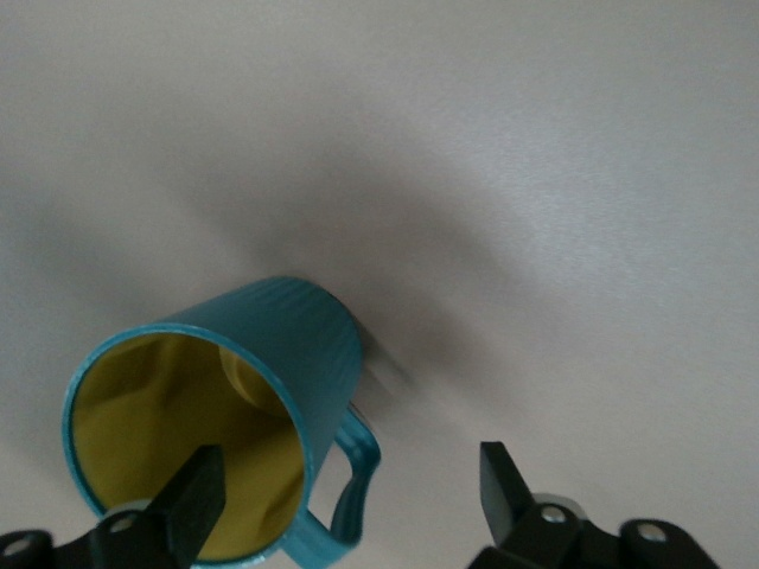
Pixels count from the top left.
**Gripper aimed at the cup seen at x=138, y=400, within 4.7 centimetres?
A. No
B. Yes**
A. No

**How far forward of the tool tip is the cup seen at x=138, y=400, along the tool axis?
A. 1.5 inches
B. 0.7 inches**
B. 0.7 inches

